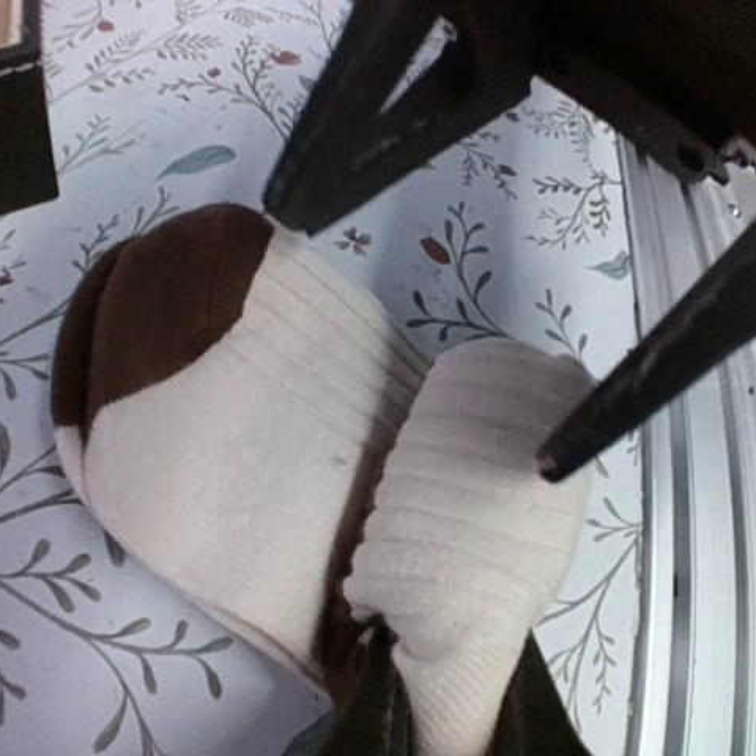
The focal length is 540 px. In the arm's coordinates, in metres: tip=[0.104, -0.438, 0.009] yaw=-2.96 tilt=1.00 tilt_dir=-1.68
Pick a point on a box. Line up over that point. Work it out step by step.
Box: pixel (3, 158)
Where the gripper would land: (425, 641)
Offset right in the image ≈ -0.121 m
Offset up in the image ≈ 0.091 m
Image right, in the arm's axes = (cos(yaw), sin(yaw)) = (cos(-2.96), sin(-2.96)) = (-0.984, -0.181)
Image up, in the arm's axes = (-sin(yaw), cos(yaw)) = (0.181, -0.984)
Move = offset right * image right + offset up * image up = -0.121 * (-0.984, -0.181) + 0.091 * (0.181, -0.984) = (0.136, -0.068) m
New position = tip + move = (0.104, -0.438) + (0.136, -0.068) = (0.240, -0.506) m
Distance to move = sqrt(0.136^2 + (-0.068)^2) = 0.152 m
Lined up already (within 0.02 m)? 0.152 >= 0.02, so no
